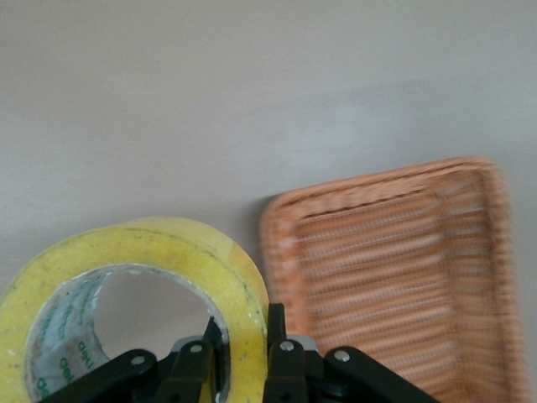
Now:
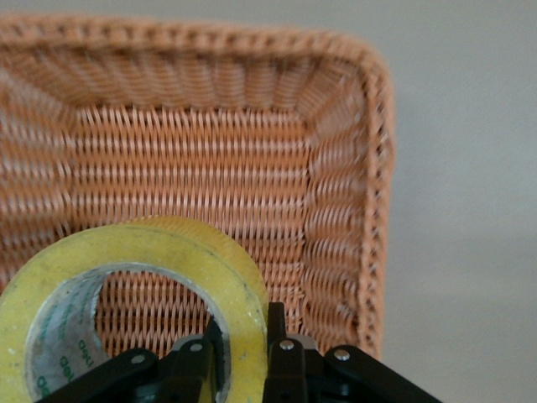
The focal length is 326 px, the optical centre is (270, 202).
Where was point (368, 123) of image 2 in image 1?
[488, 199]
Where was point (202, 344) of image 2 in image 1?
on the gripper
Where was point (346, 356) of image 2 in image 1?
on the gripper
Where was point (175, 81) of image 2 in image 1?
[363, 192]
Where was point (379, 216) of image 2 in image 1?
[503, 249]
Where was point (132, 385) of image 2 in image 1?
on the gripper
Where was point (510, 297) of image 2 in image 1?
out of view
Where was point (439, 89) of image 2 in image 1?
[501, 148]
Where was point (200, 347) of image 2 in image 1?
on the gripper
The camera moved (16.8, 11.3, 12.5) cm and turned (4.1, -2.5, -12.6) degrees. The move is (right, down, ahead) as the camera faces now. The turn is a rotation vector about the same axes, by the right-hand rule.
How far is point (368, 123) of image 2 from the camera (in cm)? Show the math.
Same point in image 1: (488, 199)
Lens distortion: small
Without the rotation = (488, 199) rotated by (-4.1, 2.5, 12.6) degrees = (503, 274)
Disparity in y = 274 - 123 = 151 px
Pixels from centre = 274 - 202 = 72 px
Depth = (focal length * move down - pixels from centre * move ahead) / disparity = (326 * 11.3 - 72 * 12.5) / 151 = (3683.8 - 900) / 151 = 2783.8 / 151 = 18.4 cm
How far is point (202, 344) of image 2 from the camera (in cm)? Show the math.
Same point in image 1: it moves with the camera, so can't triangulate
Depth by eye ~ 11.8 cm
